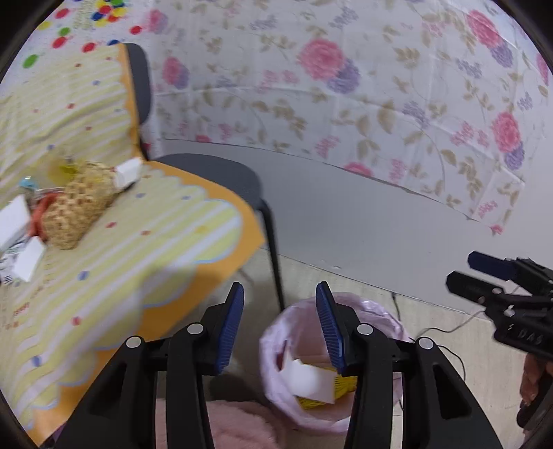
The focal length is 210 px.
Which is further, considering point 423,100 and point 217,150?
point 217,150

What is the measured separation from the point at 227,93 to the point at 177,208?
0.436 meters

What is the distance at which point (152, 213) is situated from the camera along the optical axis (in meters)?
0.258

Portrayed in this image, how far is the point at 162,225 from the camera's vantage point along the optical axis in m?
0.241

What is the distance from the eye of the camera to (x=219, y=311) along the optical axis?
0.090 m

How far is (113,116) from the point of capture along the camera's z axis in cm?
31.5

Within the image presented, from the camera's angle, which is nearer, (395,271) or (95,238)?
(95,238)

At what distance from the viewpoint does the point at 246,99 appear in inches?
19.50

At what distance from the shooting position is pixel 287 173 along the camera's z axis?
60.0 centimetres

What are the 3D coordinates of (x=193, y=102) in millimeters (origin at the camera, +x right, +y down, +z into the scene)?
(-276, -430, 553)

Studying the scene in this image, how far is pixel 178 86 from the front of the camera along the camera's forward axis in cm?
52.6

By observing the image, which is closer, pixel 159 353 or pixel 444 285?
pixel 159 353

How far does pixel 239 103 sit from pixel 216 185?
1.194 feet

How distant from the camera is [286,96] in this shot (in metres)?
0.453

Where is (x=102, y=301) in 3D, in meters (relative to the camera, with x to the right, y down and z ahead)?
(-0.179, 0.067, 0.153)

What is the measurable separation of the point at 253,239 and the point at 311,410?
38.6cm

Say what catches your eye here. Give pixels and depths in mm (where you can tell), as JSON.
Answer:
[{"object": "dark chair", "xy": [214, 173], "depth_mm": 331}, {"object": "table", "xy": [145, 249], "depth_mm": 211}, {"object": "wicker basket", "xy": [80, 207]}]

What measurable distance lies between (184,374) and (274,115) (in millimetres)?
574
